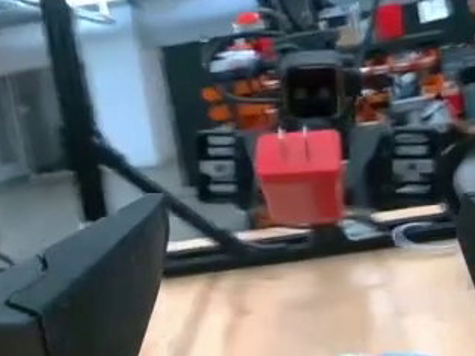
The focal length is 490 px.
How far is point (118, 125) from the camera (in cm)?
484.9
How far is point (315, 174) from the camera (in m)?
0.250
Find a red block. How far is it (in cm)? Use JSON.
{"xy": [297, 156], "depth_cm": 25.4}
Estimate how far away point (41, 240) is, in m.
3.641
